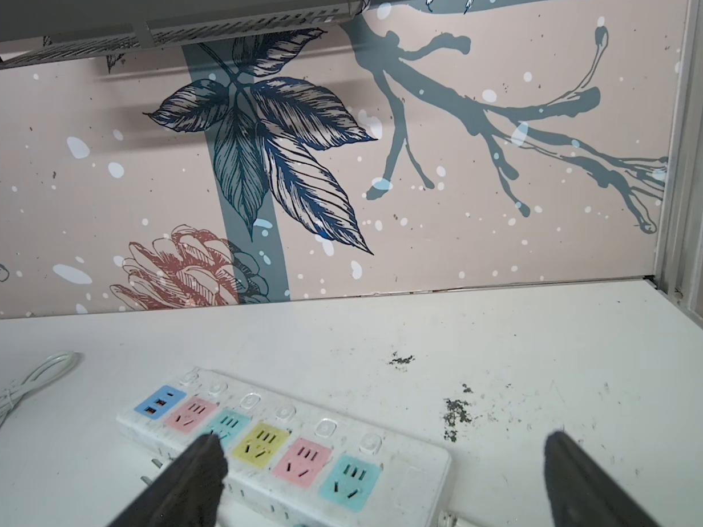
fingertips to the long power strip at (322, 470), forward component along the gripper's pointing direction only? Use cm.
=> Roughly 11.5 centimetres.
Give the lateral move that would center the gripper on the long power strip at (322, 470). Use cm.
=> Left 4.2 centimetres.
